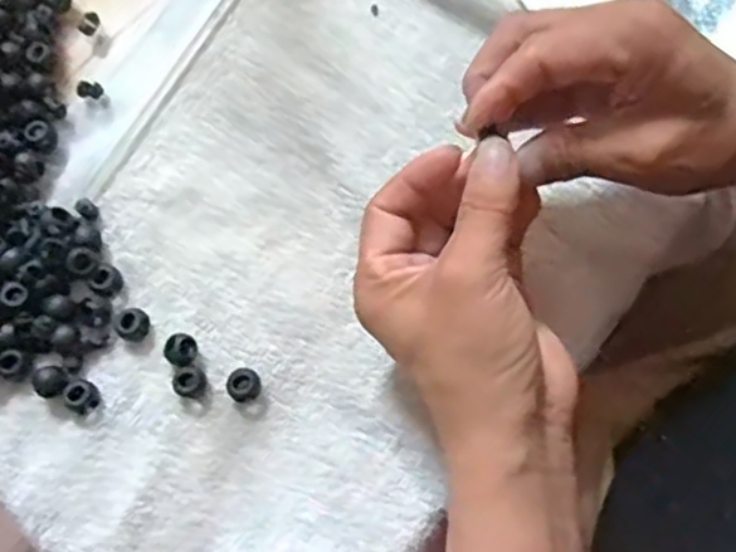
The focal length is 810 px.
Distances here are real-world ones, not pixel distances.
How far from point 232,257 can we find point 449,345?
0.147 m

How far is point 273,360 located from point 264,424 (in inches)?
1.21

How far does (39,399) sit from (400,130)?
223mm

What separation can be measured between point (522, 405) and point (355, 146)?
18.4cm

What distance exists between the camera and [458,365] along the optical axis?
309mm

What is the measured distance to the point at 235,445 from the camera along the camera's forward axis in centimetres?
38.1

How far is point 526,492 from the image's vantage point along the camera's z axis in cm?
30.4

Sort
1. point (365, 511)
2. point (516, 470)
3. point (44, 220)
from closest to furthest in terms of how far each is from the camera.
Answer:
point (516, 470) → point (365, 511) → point (44, 220)

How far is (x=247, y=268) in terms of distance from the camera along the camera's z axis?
410 mm

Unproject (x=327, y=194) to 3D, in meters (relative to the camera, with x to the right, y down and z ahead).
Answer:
(-0.020, -0.042, 0.420)

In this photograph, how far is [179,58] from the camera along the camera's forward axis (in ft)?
1.498

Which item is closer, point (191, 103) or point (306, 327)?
point (306, 327)

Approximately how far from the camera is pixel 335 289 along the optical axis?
402mm

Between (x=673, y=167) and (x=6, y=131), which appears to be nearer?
(x=673, y=167)

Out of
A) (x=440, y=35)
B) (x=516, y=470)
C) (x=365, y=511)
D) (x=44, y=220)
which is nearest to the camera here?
(x=516, y=470)

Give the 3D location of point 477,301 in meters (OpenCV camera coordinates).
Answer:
(0.042, 0.010, 0.307)

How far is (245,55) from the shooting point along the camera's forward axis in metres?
0.450

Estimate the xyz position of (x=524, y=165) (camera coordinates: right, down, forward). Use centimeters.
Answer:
(6.5, -4.6, 33.5)

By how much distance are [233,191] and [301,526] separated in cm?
17.2

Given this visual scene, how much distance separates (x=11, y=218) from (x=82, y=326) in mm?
62

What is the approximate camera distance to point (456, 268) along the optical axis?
312 mm

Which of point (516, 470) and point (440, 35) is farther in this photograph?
point (440, 35)

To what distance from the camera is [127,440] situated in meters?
0.384
